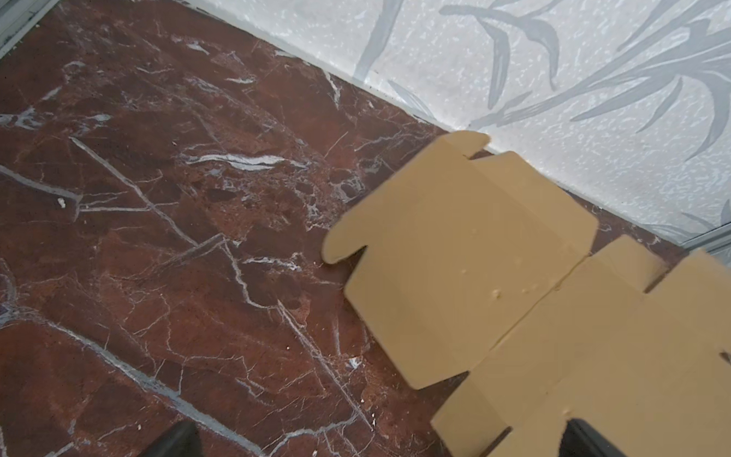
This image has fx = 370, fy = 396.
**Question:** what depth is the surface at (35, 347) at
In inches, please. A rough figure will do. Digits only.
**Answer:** 11

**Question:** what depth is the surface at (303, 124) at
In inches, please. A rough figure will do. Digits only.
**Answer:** 18

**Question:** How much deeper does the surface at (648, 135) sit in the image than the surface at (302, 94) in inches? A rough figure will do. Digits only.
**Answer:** 4

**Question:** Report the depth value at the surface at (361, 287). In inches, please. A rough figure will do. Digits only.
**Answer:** 15

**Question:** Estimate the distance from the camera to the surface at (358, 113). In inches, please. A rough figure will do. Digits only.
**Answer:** 20

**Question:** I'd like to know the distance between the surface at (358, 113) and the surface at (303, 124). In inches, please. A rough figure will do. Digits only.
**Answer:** 3

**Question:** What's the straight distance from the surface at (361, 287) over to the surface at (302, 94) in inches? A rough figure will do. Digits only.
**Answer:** 10

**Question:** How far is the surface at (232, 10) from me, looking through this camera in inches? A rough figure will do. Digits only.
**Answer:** 20

